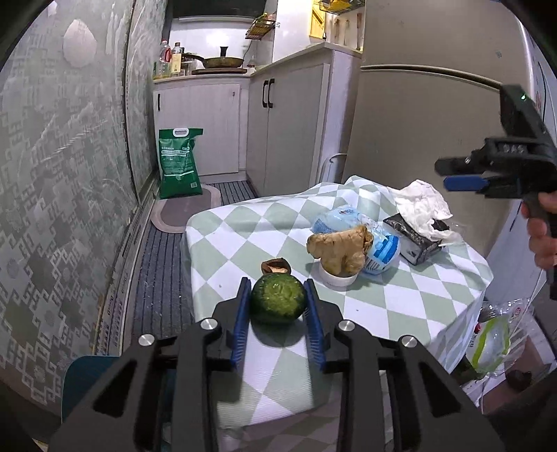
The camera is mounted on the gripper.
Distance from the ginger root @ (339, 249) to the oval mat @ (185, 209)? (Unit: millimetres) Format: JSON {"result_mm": 1070}
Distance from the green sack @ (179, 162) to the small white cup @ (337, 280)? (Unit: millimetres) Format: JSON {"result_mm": 1208}
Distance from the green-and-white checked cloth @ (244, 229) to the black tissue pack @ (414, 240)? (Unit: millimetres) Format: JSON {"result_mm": 153}
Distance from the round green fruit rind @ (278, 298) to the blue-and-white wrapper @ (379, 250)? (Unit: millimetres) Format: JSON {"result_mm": 92}
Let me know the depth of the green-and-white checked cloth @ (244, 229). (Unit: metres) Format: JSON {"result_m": 0.187}
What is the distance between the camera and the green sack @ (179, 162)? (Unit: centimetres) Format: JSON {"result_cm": 110.0}
